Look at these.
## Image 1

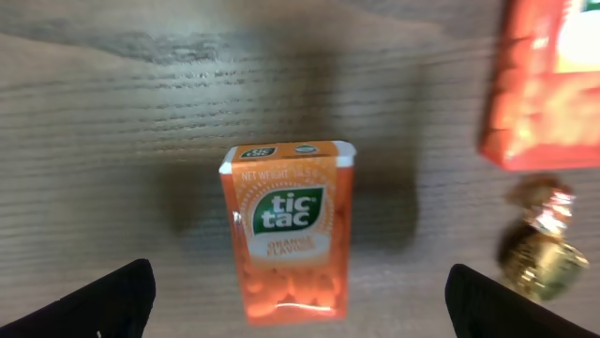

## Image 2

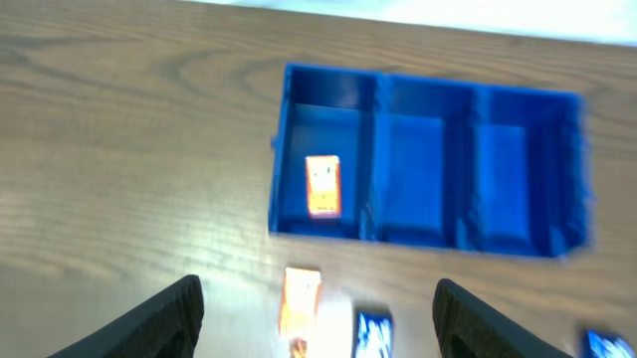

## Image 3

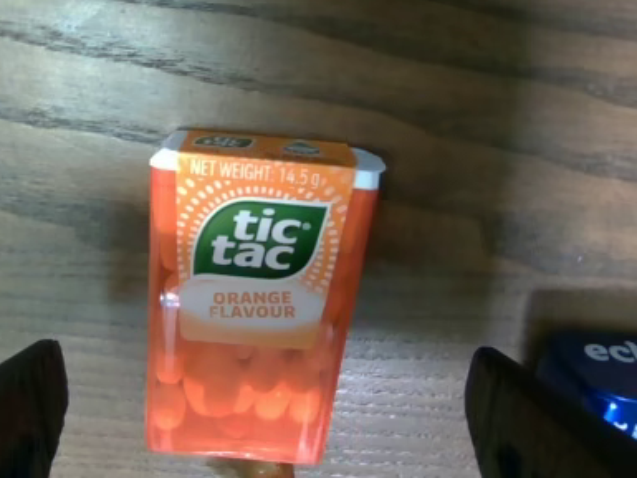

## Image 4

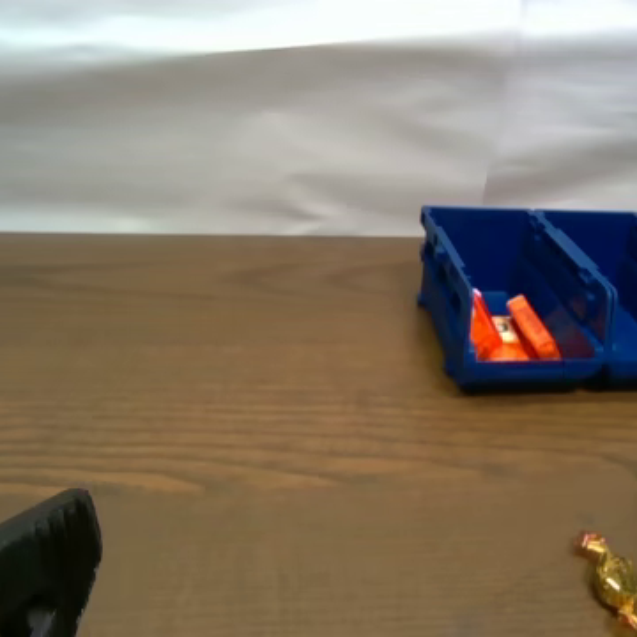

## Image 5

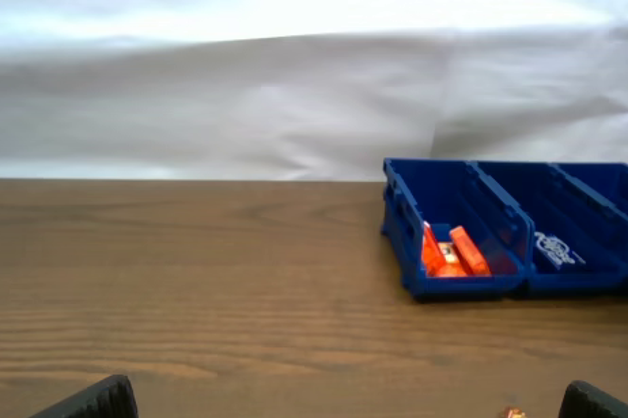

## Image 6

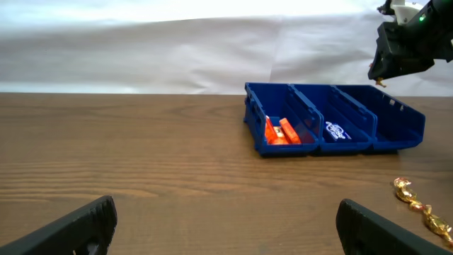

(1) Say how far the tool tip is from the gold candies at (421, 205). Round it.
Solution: 37 centimetres
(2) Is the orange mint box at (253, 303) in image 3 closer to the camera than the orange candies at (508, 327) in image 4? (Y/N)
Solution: Y
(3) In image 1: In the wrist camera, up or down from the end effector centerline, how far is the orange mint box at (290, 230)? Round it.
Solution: up 2 centimetres
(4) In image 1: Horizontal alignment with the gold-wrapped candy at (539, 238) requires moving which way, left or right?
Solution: right
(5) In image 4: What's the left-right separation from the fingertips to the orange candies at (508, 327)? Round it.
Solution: right 9 centimetres
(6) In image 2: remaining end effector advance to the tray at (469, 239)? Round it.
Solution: 20 centimetres
